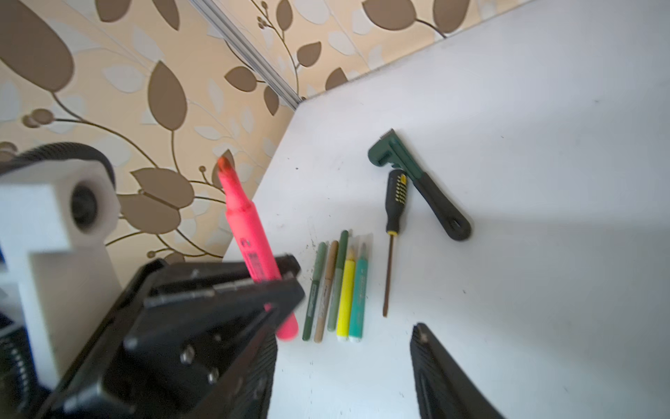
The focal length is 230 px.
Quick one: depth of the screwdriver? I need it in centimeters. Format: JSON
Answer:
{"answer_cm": 33.0}
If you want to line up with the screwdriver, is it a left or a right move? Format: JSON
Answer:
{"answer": "right"}
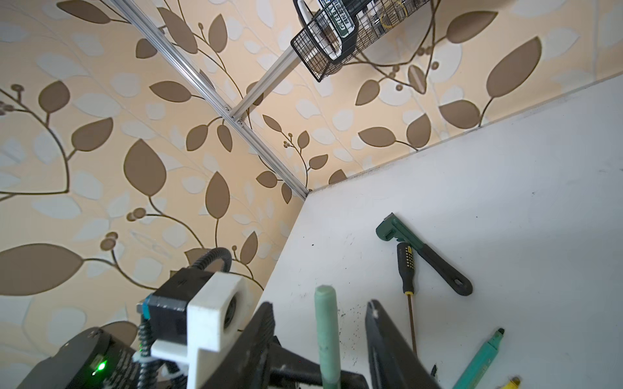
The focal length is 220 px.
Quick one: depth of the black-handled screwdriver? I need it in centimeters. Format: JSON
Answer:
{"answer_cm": 41.7}
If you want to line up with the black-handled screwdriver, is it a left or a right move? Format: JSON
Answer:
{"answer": "right"}
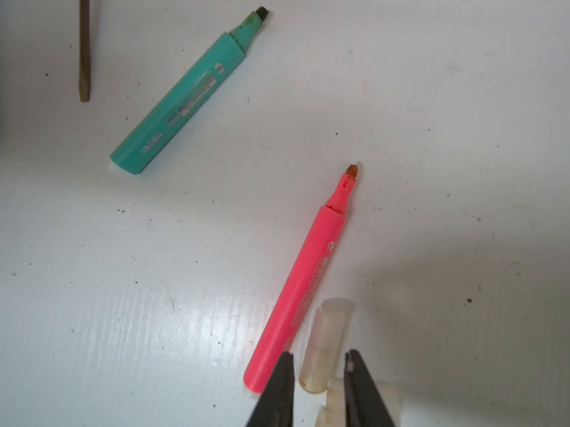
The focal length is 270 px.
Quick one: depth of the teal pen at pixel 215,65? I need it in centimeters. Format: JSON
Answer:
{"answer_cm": 14.7}
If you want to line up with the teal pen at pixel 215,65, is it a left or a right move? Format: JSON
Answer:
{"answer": "left"}
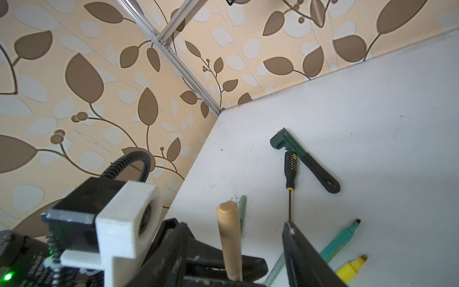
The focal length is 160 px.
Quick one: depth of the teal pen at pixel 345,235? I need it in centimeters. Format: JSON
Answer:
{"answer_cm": 25.6}
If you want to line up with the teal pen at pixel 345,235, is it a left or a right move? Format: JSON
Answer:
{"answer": "right"}
